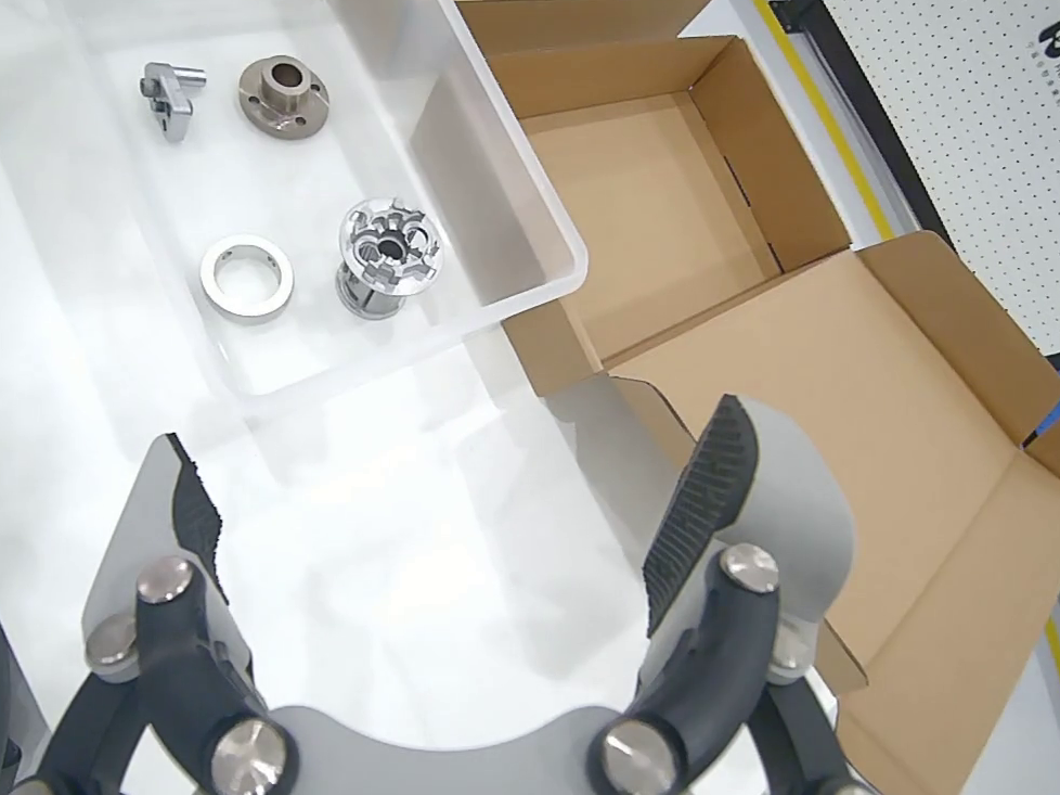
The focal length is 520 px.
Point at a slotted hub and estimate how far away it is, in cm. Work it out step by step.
Position in the image: (384, 252)
Opposite edges: (342, 255), (440, 263)
Size in the image = sqrt((440 - 342)**2 + (263 - 255)**2) = 98 px
Physical size ~ 5.3 cm
Distance = focal length * physical size / size in the image = 520 * 5.3 / 98 = 28.1 cm
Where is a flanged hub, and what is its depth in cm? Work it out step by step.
Position in the image: (281, 97)
Opposite edges: (248, 66), (319, 131)
Size in the image = sqrt((319 - 248)**2 + (131 - 66)**2) = 96 px
Physical size ~ 5.8 cm
Distance = focal length * physical size / size in the image = 520 * 5.8 / 96 = 31.4 cm
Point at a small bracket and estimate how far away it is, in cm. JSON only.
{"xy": [171, 97], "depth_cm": 28.7}
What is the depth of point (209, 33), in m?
0.323
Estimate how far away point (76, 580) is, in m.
0.236
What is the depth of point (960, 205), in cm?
139.8
